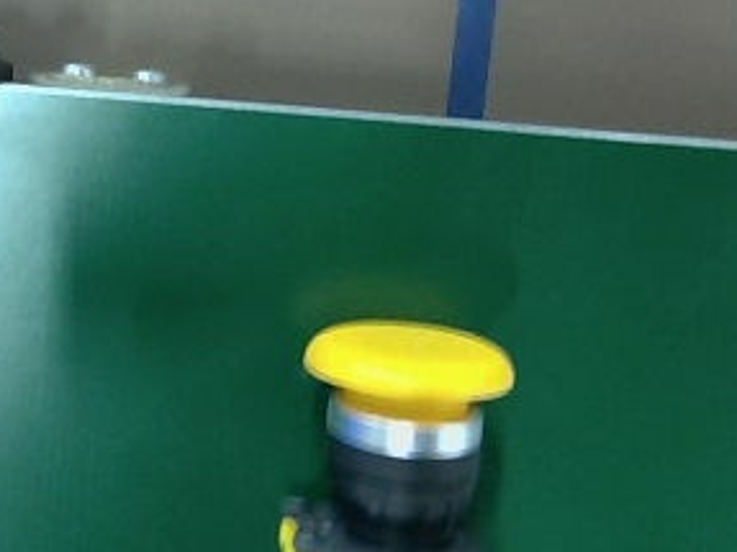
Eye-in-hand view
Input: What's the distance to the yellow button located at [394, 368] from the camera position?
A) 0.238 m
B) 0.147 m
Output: A
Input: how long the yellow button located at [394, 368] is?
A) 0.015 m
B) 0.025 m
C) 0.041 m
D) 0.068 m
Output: C
